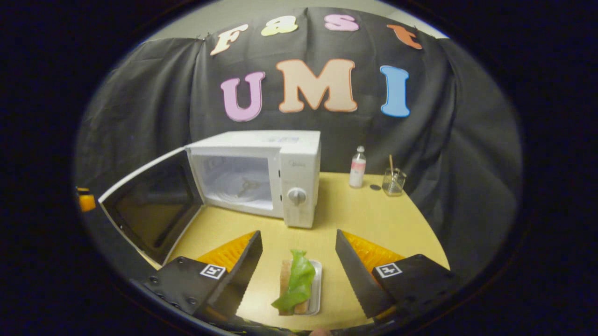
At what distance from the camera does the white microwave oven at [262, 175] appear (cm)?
59.8 cm.
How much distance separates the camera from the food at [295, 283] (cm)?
15.4 cm.
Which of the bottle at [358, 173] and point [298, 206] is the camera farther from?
The bottle at [358, 173].
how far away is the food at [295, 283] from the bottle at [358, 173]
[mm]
516 mm.
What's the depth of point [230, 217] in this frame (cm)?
43.9 cm.
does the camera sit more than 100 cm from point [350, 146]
Nope.
